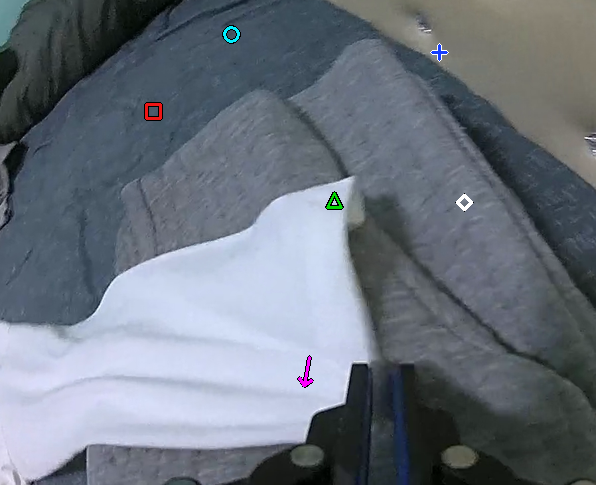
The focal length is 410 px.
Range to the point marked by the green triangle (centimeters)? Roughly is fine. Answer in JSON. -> {"result_cm": 16}
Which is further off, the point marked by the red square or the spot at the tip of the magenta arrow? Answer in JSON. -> {"result": "point marked by the red square"}
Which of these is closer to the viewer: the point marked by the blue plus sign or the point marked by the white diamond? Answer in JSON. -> {"result": "point marked by the white diamond"}
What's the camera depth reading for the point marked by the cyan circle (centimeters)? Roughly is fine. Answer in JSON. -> {"result_cm": 53}
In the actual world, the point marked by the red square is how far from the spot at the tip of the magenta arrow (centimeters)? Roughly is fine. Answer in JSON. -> {"result_cm": 50}
